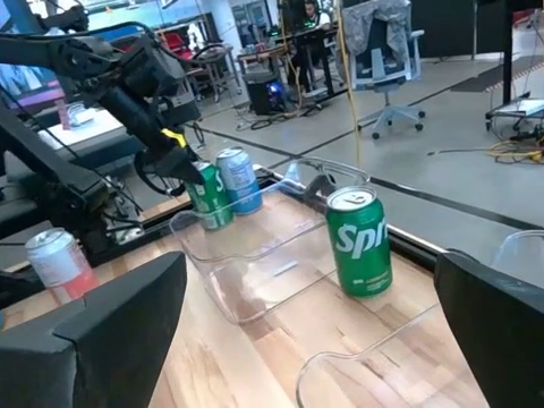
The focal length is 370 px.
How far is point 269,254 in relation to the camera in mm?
576

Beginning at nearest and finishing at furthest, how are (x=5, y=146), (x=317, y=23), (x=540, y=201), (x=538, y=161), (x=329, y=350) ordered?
1. (x=329, y=350)
2. (x=5, y=146)
3. (x=540, y=201)
4. (x=538, y=161)
5. (x=317, y=23)

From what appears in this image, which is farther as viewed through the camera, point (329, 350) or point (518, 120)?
point (518, 120)

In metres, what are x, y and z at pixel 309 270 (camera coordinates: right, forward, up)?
(0.053, 0.514, -0.093)

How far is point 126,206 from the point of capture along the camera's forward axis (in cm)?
78.4

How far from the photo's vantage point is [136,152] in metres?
1.122

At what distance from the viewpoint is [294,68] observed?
15.956 feet

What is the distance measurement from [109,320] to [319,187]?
2.034 feet

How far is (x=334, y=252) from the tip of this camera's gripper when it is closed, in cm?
33.3

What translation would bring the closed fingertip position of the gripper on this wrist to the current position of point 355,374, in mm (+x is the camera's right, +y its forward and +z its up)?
(69, 243, -145)

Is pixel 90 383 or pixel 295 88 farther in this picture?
pixel 295 88

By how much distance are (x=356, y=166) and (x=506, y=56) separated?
150.7cm

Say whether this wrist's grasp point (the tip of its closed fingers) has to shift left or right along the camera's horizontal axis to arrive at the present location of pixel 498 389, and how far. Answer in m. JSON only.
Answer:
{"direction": "right", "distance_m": 0.038}

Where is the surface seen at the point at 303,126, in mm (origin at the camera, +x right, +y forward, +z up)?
(374, 4407, 924)

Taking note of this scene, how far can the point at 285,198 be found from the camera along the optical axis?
74.2 centimetres

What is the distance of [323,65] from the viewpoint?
4.819 metres

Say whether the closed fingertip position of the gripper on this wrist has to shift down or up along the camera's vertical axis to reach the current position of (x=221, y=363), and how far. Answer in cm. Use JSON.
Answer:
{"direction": "down", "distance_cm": 15.7}

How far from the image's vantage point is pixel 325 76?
193.26 inches

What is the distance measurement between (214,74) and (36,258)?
5.256m

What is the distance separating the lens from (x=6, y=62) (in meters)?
0.551

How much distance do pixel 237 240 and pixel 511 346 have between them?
0.581 m

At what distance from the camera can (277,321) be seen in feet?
1.452

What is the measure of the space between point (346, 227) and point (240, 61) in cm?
514.6

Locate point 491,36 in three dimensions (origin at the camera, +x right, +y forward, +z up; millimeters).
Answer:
(2703, 4495, 2059)

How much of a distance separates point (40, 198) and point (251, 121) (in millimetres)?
4289

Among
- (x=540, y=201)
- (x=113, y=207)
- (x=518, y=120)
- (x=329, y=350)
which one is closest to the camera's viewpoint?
(x=329, y=350)

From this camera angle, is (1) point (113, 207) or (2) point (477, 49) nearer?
(1) point (113, 207)
